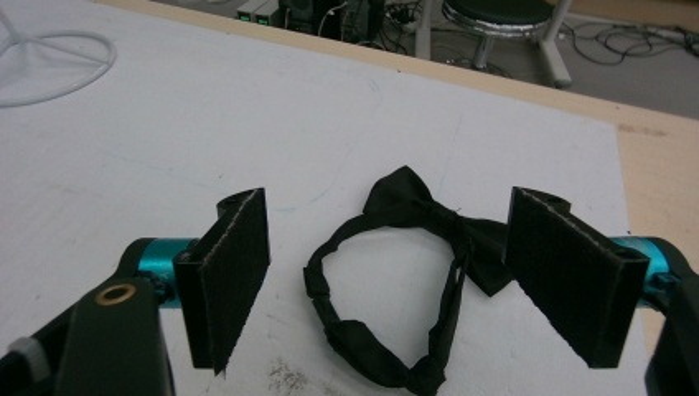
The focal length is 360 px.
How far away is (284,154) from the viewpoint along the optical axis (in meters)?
0.272

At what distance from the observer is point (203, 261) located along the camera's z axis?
0.069 meters

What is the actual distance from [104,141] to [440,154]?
26.2 centimetres

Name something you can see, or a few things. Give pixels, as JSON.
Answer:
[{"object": "black bow tie", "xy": [412, 240]}]

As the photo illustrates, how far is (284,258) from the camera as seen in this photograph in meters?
0.213

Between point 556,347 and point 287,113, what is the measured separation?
251 millimetres

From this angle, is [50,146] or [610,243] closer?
[610,243]

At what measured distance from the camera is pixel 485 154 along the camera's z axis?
278 mm

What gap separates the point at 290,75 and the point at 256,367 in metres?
0.265

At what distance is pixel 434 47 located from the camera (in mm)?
1743

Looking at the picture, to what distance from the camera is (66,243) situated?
21.6 centimetres

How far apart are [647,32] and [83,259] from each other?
2655 mm

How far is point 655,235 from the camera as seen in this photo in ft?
0.787

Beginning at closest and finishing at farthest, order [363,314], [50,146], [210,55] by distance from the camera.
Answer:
[363,314] < [50,146] < [210,55]

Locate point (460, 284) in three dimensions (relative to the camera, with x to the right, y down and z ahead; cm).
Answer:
(6.1, 4.8, 19.7)

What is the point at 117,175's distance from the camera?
0.253 m

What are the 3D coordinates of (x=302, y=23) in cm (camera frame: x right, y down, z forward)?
(-20.0, -74.4, 153.3)

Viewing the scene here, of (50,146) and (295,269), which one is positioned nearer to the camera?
(295,269)
